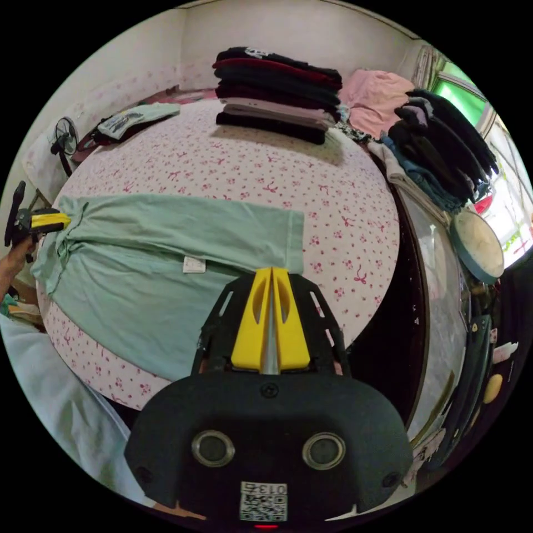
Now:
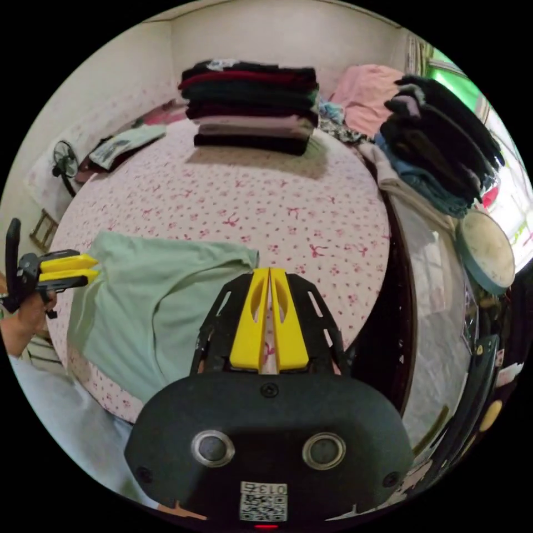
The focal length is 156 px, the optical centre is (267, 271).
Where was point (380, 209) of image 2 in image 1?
[389, 197]
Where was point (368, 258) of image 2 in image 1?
[385, 234]
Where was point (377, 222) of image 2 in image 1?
[388, 208]
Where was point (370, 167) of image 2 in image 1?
[378, 163]
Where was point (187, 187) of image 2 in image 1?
[218, 156]
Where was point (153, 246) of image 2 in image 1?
[187, 203]
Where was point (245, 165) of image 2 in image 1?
[273, 145]
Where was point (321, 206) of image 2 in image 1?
[345, 188]
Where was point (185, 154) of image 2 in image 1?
[207, 129]
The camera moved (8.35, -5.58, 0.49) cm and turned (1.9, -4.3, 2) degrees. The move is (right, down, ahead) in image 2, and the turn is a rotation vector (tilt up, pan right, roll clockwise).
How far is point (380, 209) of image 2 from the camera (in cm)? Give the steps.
Same point in image 1: (389, 197)
Lens distortion: too large to triangulate
Estimated depth ≈ 30.8 cm
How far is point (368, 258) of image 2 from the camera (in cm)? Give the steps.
Same point in image 1: (385, 234)
Lens distortion: too large to triangulate
Estimated depth ≈ 24.7 cm
